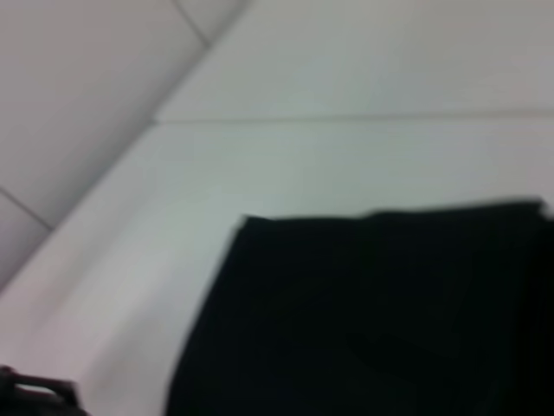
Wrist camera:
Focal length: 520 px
Comparing how far the spot at pixel (22,231) and the spot at pixel (336,339) are from the camera, the nearer is the spot at pixel (336,339).
The depth of the spot at pixel (181,89) is 35.5 inches.
In the real scene, the spot at pixel (225,151) and the spot at pixel (232,202) are separated by 4.5 inches, point to point.
The spot at pixel (17,199) lies at a distance from the spot at pixel (166,189) of about 10.6 inches.
Judging by eye, the spot at pixel (17,199) is 31.0 inches from the camera.
The vector from the spot at pixel (336,339) to the spot at pixel (22,231) has a length of 24.4 inches.
